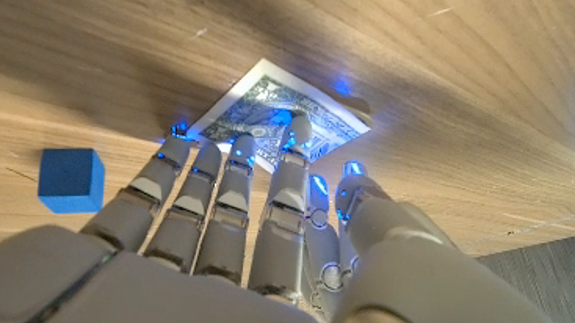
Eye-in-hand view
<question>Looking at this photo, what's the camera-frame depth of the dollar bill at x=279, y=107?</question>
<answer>around 165 millimeters</answer>
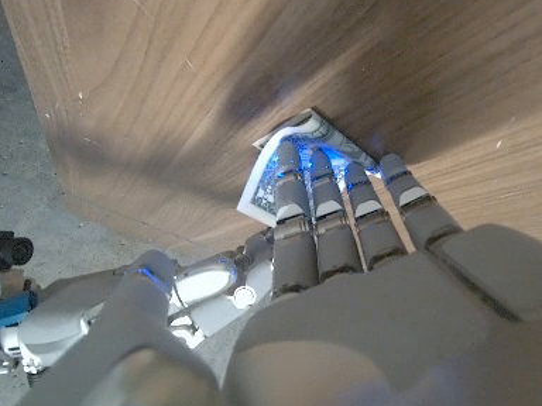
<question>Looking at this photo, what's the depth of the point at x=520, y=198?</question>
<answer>around 202 millimeters</answer>
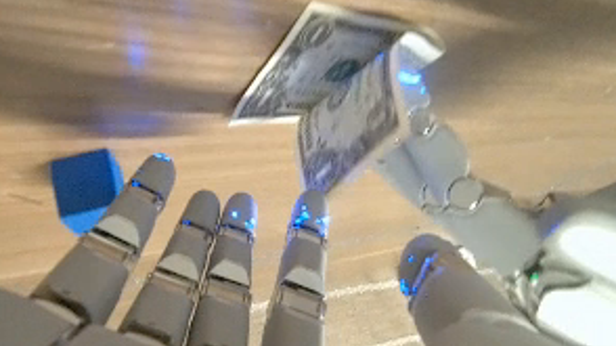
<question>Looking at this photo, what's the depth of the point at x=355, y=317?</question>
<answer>around 858 millimeters</answer>
